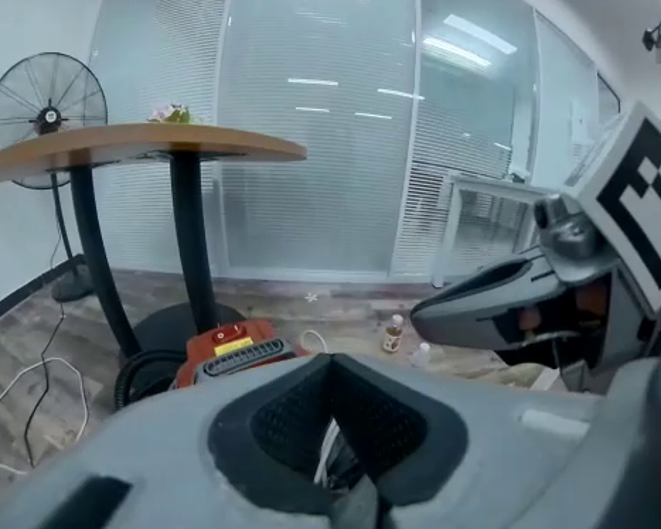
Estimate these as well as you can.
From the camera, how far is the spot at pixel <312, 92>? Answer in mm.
About 929 mm.

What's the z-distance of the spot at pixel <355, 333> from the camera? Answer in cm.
About 99.4 cm.

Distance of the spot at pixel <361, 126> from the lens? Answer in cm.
About 103.1 cm.

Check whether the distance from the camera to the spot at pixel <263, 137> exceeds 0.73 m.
No.

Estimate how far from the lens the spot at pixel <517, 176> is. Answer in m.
About 1.036 m.

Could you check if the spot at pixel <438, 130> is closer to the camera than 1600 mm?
Yes.

